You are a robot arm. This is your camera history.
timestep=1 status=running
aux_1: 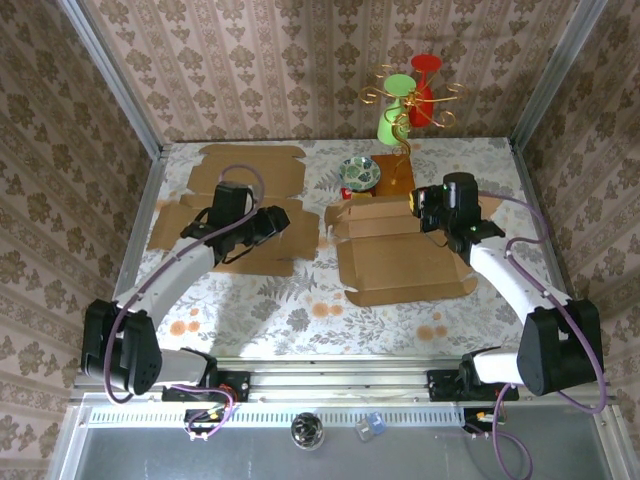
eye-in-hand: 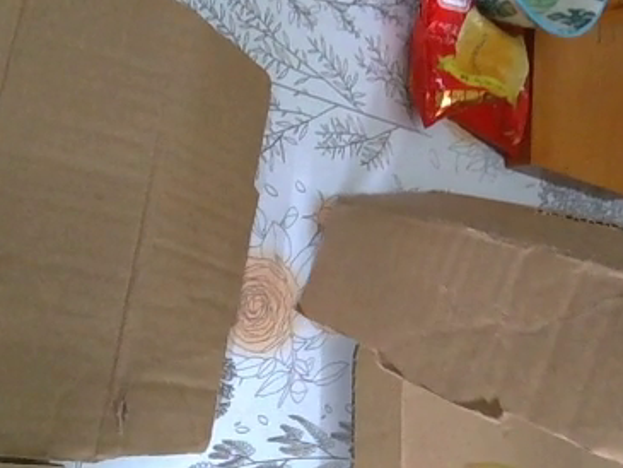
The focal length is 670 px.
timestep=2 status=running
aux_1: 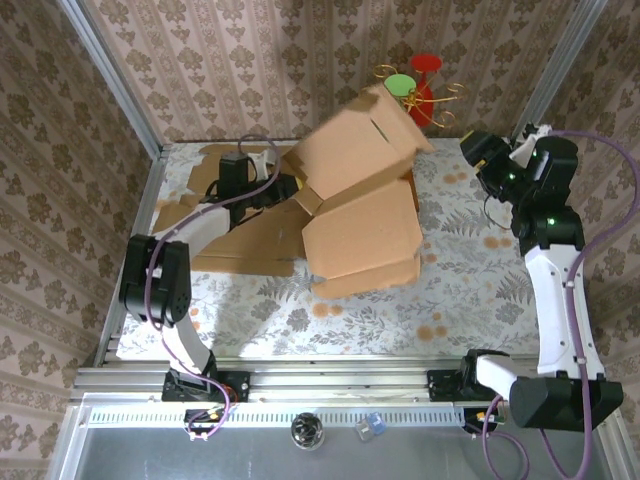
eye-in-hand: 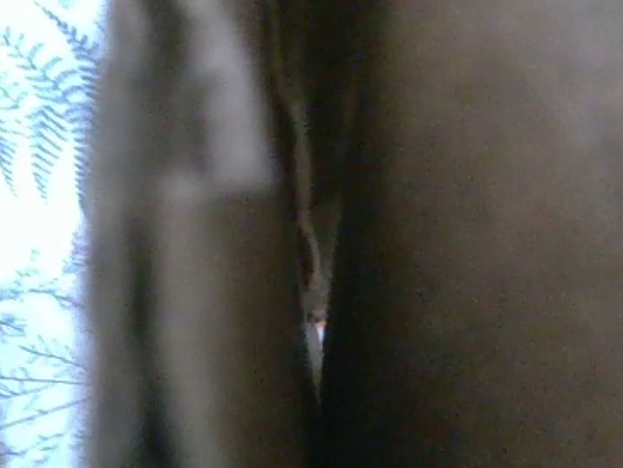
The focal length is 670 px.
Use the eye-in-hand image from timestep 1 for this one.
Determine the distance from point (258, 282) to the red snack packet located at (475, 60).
160 mm
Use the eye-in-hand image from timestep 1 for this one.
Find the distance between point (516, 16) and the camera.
324 mm
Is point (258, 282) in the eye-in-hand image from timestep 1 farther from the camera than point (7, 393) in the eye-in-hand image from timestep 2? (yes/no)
yes
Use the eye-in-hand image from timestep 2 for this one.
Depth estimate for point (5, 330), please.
241 mm
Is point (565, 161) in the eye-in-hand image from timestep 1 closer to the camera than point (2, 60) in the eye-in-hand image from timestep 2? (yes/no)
no
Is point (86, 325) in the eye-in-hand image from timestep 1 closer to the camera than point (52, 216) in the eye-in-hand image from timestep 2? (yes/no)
yes
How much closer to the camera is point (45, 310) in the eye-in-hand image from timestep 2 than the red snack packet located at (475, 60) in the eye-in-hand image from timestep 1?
78 mm
